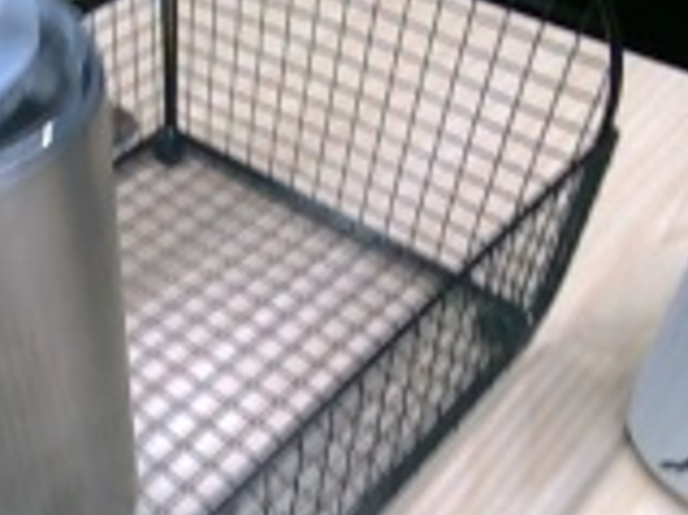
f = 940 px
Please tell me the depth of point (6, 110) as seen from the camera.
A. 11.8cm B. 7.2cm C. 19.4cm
C. 19.4cm
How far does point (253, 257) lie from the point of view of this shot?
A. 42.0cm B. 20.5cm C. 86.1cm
A. 42.0cm
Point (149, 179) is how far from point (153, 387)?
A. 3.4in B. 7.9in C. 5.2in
C. 5.2in
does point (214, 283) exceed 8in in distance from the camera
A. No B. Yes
B. Yes
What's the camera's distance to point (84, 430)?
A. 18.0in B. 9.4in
B. 9.4in
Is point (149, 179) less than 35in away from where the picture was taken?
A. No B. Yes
B. Yes
